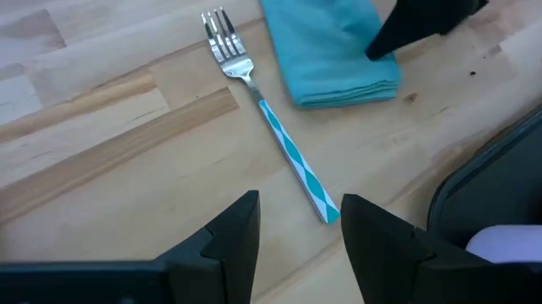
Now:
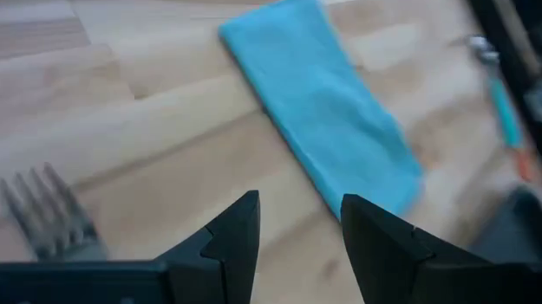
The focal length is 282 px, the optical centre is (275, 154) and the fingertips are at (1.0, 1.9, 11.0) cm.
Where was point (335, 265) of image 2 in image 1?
[414, 96]
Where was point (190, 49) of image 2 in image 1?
out of view
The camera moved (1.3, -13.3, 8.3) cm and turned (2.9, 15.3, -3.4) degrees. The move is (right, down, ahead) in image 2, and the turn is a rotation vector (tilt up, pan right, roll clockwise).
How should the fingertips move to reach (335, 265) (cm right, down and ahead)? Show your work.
In image 1: (414, 96)
Lens distortion: small
Corrected for the turn = (414, 96) rotated by (-2.9, -15.3, 3.4) degrees = (331, 121)
Shift in y = 121 - 265 = -144 px
Pixels from centre = 121 - 154 = -33 px
Depth = (focal length × move down - pixels from centre × move ahead) / shift = (282 × (-13.3) - (-33) × 8.3) / (-144) = (-3750.6 - (-273.9)) / (-144) = -3476.7 / (-144) = 24.1 cm
Right of the camera = (x - centre x) × depth / focal length = (335 - 275) × 24.1 / 282 = 5.1 cm
Down from the camera = (y - centre y) × depth / focal length = (265 - 154) × 24.1 / 282 = 9.5 cm
Offset = (right, down, depth) - fingertips = (5.1, 9.5, 24.1) - (1.0, 1.9, 11.0) = (4.1, 7.6, 13.1) cm
Would closing now pinch that exact spot? no
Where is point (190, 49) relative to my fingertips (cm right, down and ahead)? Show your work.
In image 1: out of view, so can't triangulate
Estimated depth ≈ 21.2 cm
Right of the camera = (x - centre x) × depth / focal length = (190 - 275) × 21.2 / 282 = -6.4 cm
Down from the camera = (y - centre y) × depth / focal length = (49 - 154) × 21.2 / 282 = -7.9 cm
Offset = (right, down, depth) - fingertips = (-6.4, -7.9, 21.2) - (1.0, 1.9, 11.0) = (-7.4, -9.8, 10.2) cm
Would closing now pinch that exact spot? no
